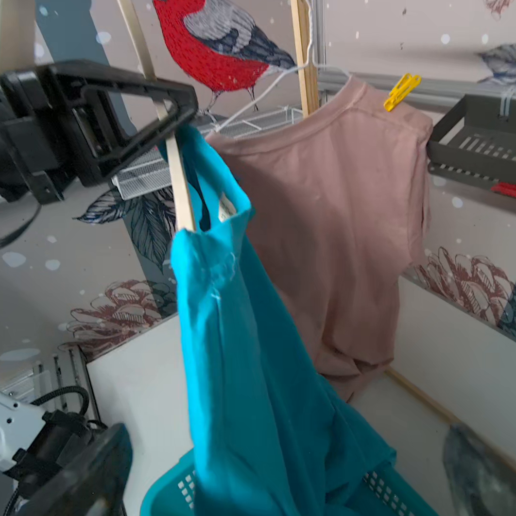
<question>For this frame, decide whether the end effector is aligned with the pale pink t-shirt near 333,177 to within 40 millimetres. (yes/no)</question>
<answer>No</answer>
<question>How big is the sideways gap from the hand to the teal basket near 385,499, and which way (mm)? Roughly is fine. Digits only. Use signs: + is left.</question>
<answer>-123</answer>
<question>What's the along-axis gap between the gripper tips and the teal basket near 385,499 (mm)? Roughly is fine. Digits only.</question>
<answer>173</answer>
